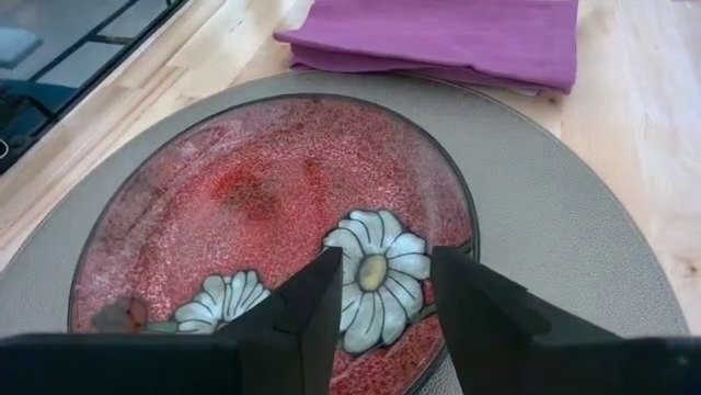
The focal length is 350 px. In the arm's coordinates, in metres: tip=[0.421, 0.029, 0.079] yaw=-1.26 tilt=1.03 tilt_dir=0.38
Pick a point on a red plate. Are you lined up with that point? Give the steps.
Red plate: pixel (308, 171)
Where the gripper would land if lowered vertically: (392, 329)
Offset right in the picture ≈ -0.047 m
Offset up in the picture ≈ 0.101 m
Picture right, in the arm's axes = (cos(yaw), sin(yaw)) = (cos(-1.26), sin(-1.26)) = (0.306, -0.952)
Picture up, in the arm's axes = (-sin(yaw), cos(yaw)) = (0.952, 0.306)
Move = offset right * picture right + offset up * picture up = -0.047 * (0.306, -0.952) + 0.101 * (0.952, 0.306) = (0.082, 0.076) m
New position = tip + move = (0.421, 0.029) + (0.082, 0.076) = (0.503, 0.105) m
Length of the move = sqrt(0.082^2 + 0.076^2) = 0.112 m
Lined up (within 0.02 m)? 0.112 >= 0.02, so no
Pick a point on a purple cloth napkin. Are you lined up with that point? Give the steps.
Purple cloth napkin: pixel (500, 43)
Where the gripper would land if lowered vertically: (392, 329)
Offset right in the picture ≈ 0.098 m
Offset up in the picture ≈ 0.212 m
Picture right, in the arm's axes = (cos(yaw), sin(yaw)) = (cos(-1.26), sin(-1.26)) = (0.306, -0.952)
Picture up, in the arm's axes = (-sin(yaw), cos(yaw)) = (0.952, 0.306)
Move = offset right * picture right + offset up * picture up = 0.098 * (0.306, -0.952) + 0.212 * (0.952, 0.306) = (0.232, -0.028) m
New position = tip + move = (0.421, 0.029) + (0.232, -0.028) = (0.653, 0.001) m
Length of the move = sqrt(0.232^2 + (-0.028)^2) = 0.234 m
Lined up (within 0.02 m)? 0.234 >= 0.02, so no
